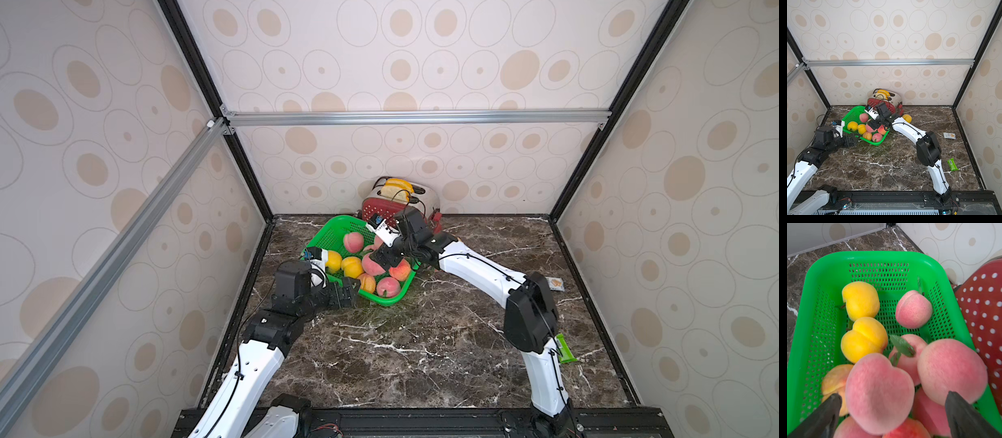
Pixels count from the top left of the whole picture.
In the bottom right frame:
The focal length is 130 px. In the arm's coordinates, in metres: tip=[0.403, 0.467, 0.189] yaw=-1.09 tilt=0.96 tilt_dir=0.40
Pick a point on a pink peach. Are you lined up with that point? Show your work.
Pink peach: pixel (880, 390)
Going straight down, the gripper lands at: (890, 399)
Error right in the picture ≈ -0.010 m
Error up in the picture ≈ 0.006 m
Picture right, in the arm's axes = (cos(yaw), sin(yaw)) = (cos(-1.09), sin(-1.09)) = (0.462, -0.887)
Picture up, in the arm's axes = (-sin(yaw), cos(yaw)) = (0.887, 0.462)
Move = error right × picture right + error up × picture up = -0.010 × (0.462, -0.887) + 0.006 × (0.887, 0.462) = (0.001, 0.012) m
Target = tip + move = (0.403, 0.467) + (0.001, 0.012) = (0.404, 0.479) m
Distance to move = √(0.001² + 0.012²) = 0.012 m
Lined up (within 0.02 m)? 0.012 < 0.02, so yes
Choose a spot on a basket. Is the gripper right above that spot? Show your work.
Basket: pixel (869, 255)
Going straight down, the gripper lands at: (890, 399)
Error right in the picture ≈ -0.044 m
Error up in the picture ≈ 0.245 m
Picture right, in the arm's axes = (cos(yaw), sin(yaw)) = (cos(-1.09), sin(-1.09)) = (0.462, -0.887)
Picture up, in the arm's axes = (-sin(yaw), cos(yaw)) = (0.887, 0.462)
Move = error right × picture right + error up × picture up = -0.044 × (0.462, -0.887) + 0.245 × (0.887, 0.462) = (0.197, 0.152) m
Target = tip + move = (0.403, 0.467) + (0.197, 0.152) = (0.600, 0.619) m
Distance to move = √(0.197² + 0.152²) = 0.249 m
Lined up (within 0.02 m)? 0.249 ≥ 0.02, so no
